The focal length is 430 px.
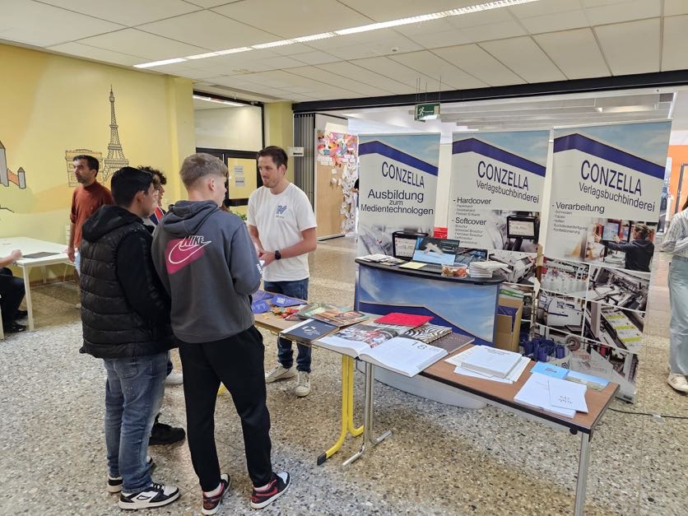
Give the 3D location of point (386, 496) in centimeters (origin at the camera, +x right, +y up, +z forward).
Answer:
(20, -111, 201)

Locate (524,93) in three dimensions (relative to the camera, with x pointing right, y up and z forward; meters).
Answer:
(2.68, 2.45, 6.43)

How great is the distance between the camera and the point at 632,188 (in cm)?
275

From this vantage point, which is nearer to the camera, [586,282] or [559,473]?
[559,473]

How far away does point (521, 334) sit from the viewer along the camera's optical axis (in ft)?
10.6

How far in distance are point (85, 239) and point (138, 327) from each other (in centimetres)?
41

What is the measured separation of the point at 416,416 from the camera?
2.72 metres

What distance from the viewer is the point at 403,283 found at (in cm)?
309

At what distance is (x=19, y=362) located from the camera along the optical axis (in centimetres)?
342

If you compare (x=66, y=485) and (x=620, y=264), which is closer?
(x=66, y=485)

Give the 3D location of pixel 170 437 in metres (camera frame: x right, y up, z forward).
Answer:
(-0.96, -1.00, 2.41)

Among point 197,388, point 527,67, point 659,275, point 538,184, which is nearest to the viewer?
point 197,388

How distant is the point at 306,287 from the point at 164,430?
1.21m

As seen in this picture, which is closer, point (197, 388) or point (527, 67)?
point (197, 388)

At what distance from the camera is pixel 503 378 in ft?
5.55

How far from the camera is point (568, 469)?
2227 mm

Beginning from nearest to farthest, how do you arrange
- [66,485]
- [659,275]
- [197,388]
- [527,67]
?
[197,388], [66,485], [527,67], [659,275]

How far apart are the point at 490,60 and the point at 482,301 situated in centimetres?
360

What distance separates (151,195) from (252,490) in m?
1.44

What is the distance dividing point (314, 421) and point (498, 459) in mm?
1049

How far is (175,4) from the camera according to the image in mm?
3613

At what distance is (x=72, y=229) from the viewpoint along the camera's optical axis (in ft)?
13.6

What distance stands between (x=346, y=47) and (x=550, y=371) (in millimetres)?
4199
